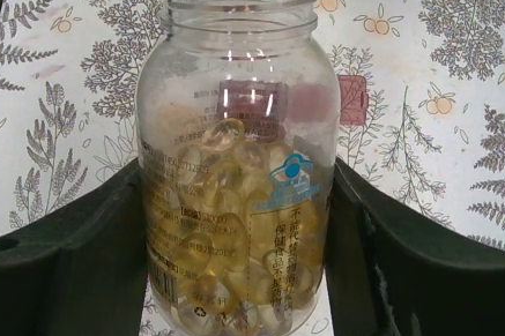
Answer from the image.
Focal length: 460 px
how much further does the gripper need to advance to be level with the strip at 353,101
about 2.9 in
How far do the fingertips need to slide left or right to match up with the strip at 353,101?
2.3 in to the right
